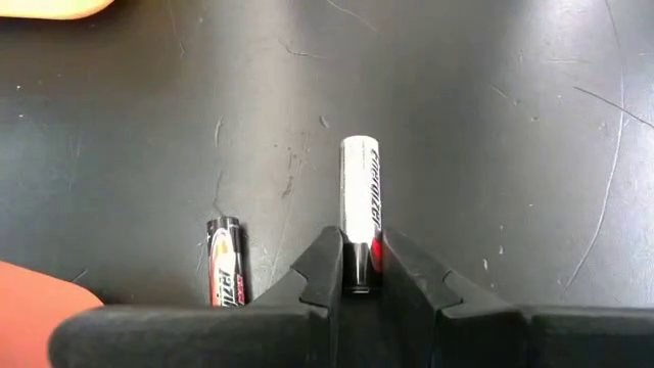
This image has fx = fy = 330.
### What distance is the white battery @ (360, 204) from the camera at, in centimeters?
10

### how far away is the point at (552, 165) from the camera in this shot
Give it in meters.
0.12

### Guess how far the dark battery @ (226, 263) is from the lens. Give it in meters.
0.10

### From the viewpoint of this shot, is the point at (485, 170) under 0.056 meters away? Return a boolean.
false

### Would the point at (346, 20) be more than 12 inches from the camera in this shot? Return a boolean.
false

